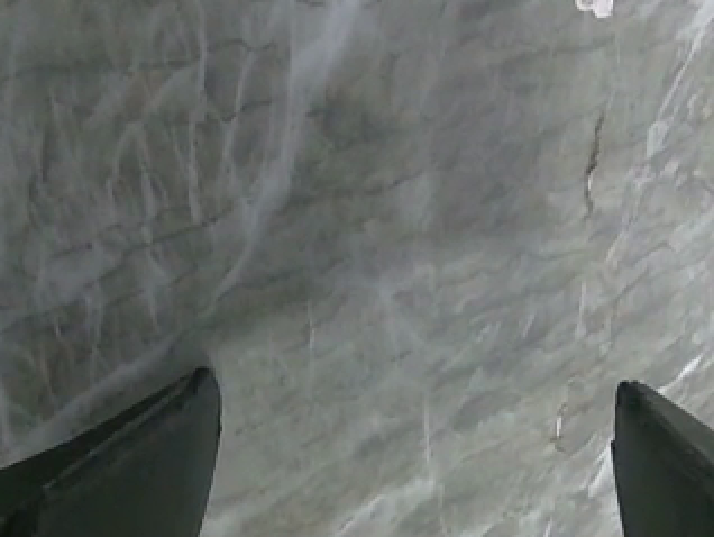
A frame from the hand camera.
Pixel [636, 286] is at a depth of 7.6 inches.
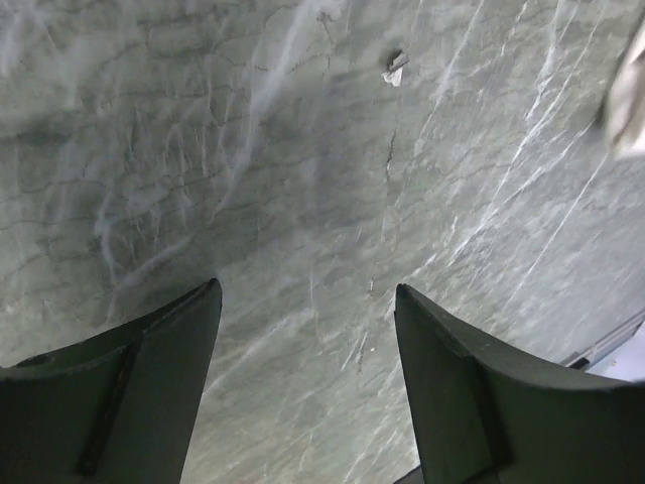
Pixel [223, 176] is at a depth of 5.1 inches.
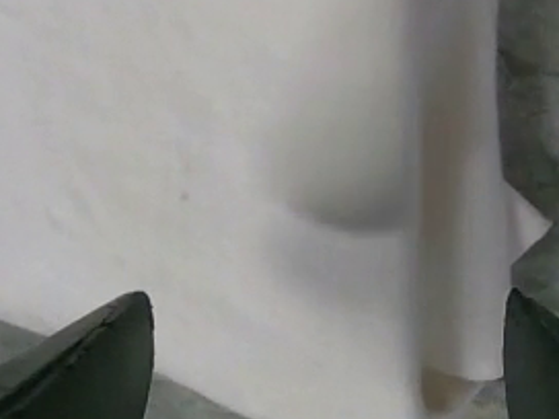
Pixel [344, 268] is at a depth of 6.3 inches.
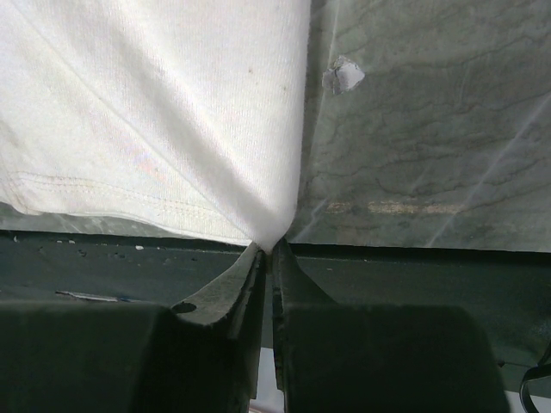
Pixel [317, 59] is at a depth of 3.4 inches.
